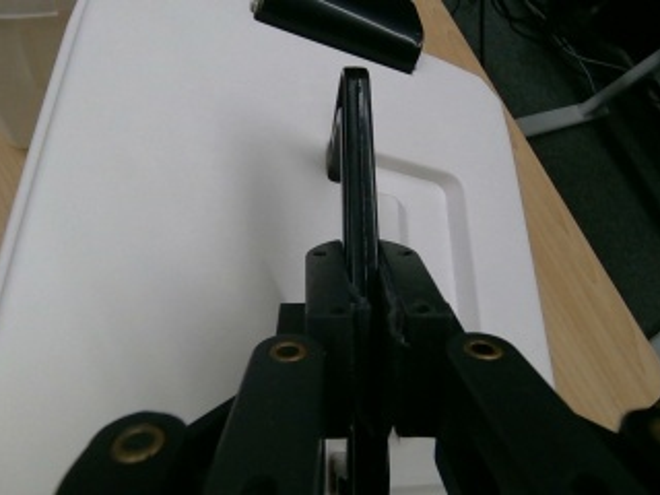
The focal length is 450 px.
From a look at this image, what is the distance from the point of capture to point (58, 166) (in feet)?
0.486

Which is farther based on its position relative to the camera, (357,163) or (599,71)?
(599,71)

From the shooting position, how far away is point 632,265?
1327 millimetres

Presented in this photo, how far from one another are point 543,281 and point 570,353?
61 mm

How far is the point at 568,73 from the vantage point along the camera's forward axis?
5.005 ft

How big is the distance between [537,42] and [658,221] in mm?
710

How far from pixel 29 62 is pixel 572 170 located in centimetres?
146.2

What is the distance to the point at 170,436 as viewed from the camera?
0.182ft

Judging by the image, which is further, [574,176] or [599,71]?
[599,71]

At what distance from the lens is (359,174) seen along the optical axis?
0.354ft

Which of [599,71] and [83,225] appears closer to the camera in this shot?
[83,225]

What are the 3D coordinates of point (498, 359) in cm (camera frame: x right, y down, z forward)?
(2.5, 1.7, 6.8)

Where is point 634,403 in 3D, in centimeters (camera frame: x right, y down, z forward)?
(25.2, 12.9, 37.4)

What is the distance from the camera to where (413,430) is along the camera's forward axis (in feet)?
0.257

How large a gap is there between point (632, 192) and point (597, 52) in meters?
0.539

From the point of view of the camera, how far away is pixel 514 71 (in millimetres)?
1426

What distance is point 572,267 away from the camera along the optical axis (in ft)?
1.309
